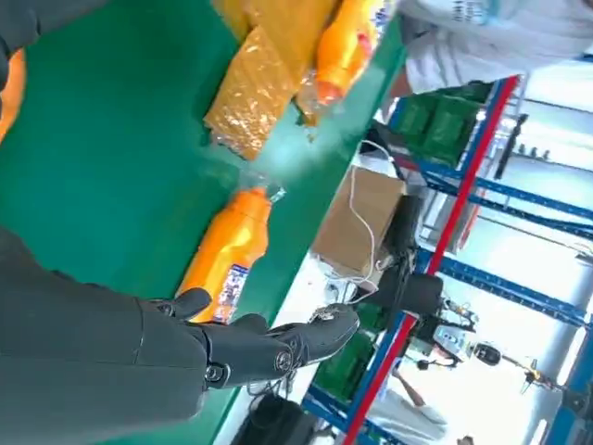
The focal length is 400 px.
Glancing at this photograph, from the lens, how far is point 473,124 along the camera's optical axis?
8.696ft

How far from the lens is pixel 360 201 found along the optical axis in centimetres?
84.6

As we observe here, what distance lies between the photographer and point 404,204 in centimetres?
84.6

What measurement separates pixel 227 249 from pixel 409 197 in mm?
508

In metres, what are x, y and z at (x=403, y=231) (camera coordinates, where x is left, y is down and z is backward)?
(-0.216, 0.018, -0.838)

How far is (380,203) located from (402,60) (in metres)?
0.356

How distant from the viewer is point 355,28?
20.77 inches

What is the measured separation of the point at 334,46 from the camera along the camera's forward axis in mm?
534

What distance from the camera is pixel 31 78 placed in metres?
0.255

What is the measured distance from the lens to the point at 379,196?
2.763 feet

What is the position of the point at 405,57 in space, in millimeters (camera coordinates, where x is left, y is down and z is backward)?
(-248, -381, -943)

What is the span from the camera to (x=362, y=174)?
2.843 feet
